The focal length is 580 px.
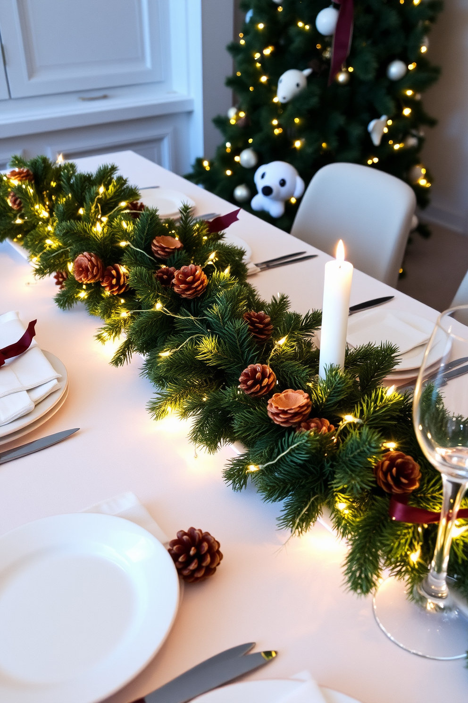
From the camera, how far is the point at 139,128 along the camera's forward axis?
2889 mm

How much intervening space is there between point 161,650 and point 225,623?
0.21 ft

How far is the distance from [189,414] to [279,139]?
213 centimetres

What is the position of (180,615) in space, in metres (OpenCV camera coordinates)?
(-0.05, 0.25, 0.56)

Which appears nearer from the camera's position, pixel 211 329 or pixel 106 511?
pixel 106 511

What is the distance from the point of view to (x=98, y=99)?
2789mm

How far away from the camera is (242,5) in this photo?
2.49 meters

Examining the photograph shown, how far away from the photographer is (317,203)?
161 cm

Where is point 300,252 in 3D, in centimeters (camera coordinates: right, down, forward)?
(14, -21, 125)

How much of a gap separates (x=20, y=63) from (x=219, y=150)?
3.08 feet

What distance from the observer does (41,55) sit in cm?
257

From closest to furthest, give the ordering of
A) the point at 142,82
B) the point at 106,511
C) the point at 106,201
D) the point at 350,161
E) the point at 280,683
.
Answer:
the point at 280,683, the point at 106,511, the point at 106,201, the point at 350,161, the point at 142,82

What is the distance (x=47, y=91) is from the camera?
264cm

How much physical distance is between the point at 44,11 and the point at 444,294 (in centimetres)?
219

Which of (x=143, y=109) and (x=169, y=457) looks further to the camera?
(x=143, y=109)

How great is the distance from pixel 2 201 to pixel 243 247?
1.71ft

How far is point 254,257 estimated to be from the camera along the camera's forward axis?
4.07 feet

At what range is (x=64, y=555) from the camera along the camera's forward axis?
593 millimetres

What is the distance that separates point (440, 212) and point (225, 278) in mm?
2881

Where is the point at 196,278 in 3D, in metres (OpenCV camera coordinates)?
(-0.05, -0.10, 0.82)

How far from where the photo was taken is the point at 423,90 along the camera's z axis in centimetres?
248

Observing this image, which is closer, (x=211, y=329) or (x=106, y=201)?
(x=211, y=329)

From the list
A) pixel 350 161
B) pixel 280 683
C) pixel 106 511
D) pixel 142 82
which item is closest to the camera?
pixel 280 683
